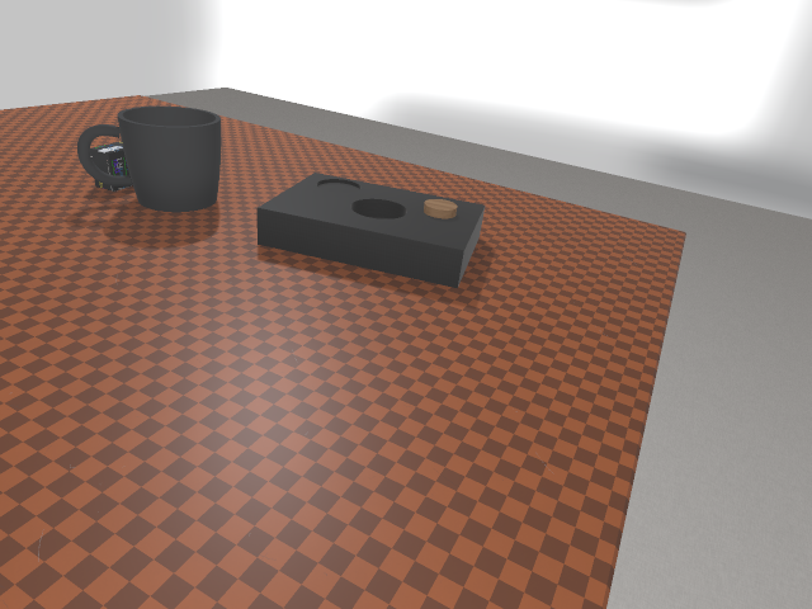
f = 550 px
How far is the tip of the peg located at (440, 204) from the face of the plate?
8 millimetres
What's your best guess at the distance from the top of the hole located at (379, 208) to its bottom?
17 millimetres
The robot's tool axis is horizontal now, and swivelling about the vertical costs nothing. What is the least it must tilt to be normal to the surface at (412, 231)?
90 deg
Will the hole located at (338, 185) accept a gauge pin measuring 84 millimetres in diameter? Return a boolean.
false
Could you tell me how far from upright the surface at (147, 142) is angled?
2 deg
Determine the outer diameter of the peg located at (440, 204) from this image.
30 millimetres
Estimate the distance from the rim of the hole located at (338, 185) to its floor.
4 millimetres
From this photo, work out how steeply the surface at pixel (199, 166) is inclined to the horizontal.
85 deg
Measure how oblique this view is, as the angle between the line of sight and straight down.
61 deg
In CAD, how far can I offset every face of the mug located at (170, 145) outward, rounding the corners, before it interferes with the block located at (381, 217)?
77 millimetres
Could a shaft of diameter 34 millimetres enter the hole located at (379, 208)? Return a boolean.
true
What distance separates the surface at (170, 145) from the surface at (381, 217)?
194 millimetres
